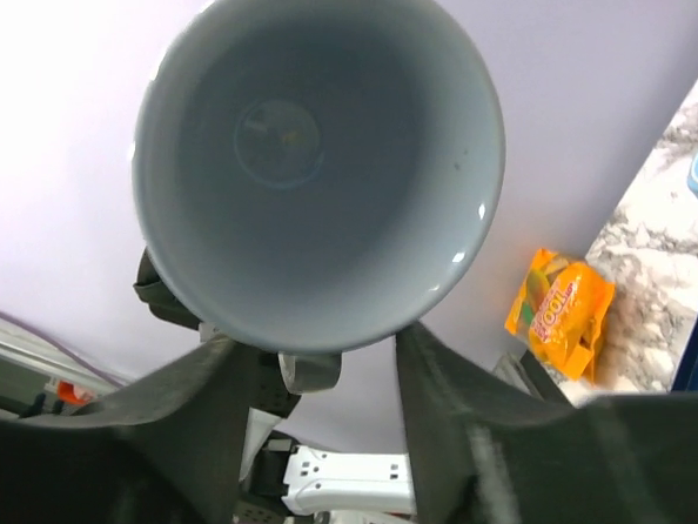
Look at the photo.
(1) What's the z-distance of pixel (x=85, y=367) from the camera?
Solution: Roughly 73.4 centimeters.
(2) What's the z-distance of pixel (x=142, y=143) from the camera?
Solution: Roughly 8.7 centimeters.
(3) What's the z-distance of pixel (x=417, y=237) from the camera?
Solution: Roughly 13.0 centimeters.
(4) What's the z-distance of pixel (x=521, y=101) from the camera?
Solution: Roughly 63.4 centimeters.
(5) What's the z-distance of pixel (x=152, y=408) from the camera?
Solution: Roughly 7.5 centimeters.
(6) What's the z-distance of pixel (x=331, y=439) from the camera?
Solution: Roughly 81.4 centimeters.
